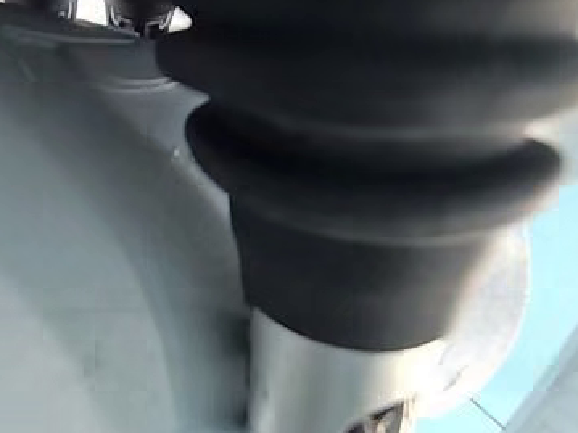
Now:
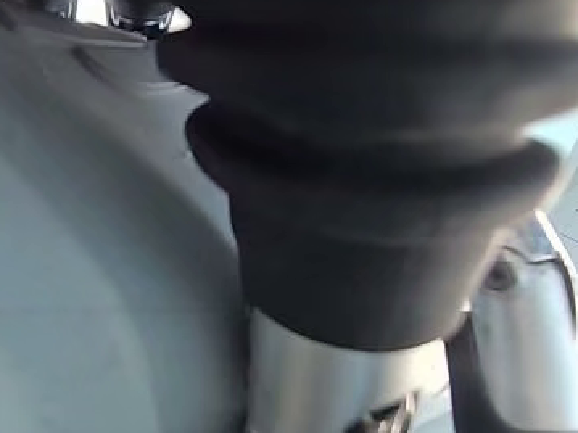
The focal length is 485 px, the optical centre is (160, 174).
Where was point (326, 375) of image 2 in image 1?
moved
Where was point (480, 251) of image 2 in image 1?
on the gripper
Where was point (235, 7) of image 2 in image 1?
on the gripper
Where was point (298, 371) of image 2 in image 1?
moved
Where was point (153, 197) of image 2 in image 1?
moved
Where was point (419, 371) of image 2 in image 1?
on the gripper
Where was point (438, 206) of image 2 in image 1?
on the gripper
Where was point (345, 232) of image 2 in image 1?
on the gripper
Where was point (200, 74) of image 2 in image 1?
on the gripper
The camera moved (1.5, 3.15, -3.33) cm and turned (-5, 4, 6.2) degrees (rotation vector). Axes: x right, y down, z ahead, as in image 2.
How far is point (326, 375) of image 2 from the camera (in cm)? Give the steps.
Match in image 1: it moved, so can't triangulate
Depth ≈ 7.2 cm
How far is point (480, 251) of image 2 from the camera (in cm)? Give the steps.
Match in image 1: it moves with the camera, so can't triangulate
Depth ≈ 6.3 cm
